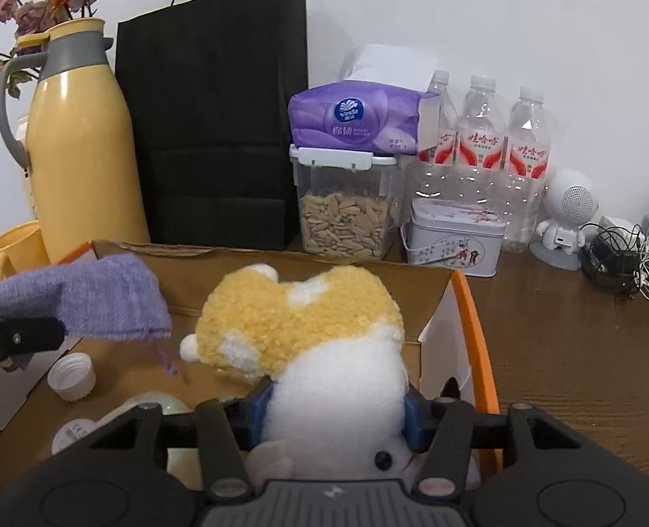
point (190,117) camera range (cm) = 38.3
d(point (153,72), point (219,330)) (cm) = 39.4
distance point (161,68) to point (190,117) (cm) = 8.4
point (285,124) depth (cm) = 36.6
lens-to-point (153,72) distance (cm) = 36.7
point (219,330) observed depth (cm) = 14.7
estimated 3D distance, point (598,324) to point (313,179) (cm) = 34.6
